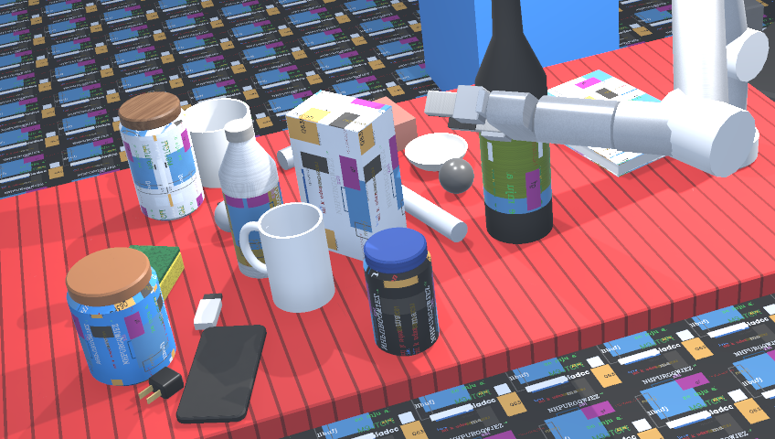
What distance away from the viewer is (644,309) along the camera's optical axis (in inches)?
46.99

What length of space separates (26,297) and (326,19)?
8.293 ft

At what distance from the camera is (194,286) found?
1.316 meters

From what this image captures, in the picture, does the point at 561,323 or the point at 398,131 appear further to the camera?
the point at 398,131

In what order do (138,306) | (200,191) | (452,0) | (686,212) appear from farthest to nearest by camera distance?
(452,0), (200,191), (686,212), (138,306)

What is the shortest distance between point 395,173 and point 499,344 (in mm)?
238

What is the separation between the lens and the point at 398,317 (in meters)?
1.139

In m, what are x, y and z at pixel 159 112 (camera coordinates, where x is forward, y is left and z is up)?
(1.374, 0.266, 0.125)

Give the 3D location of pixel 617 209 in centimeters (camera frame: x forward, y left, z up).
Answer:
(134.9, -26.4, 1.1)

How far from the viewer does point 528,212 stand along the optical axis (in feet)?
4.239

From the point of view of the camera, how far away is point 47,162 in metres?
3.149

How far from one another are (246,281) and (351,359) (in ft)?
0.642

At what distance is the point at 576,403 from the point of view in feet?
7.008

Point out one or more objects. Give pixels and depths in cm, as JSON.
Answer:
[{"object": "phone", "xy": [222, 375], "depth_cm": 116.7}, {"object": "jar", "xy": [120, 315], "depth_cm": 113.1}]

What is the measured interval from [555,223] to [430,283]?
10.02 inches

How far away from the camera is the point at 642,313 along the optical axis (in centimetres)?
119.4

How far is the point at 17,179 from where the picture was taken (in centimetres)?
308.7

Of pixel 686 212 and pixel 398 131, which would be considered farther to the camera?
pixel 398 131
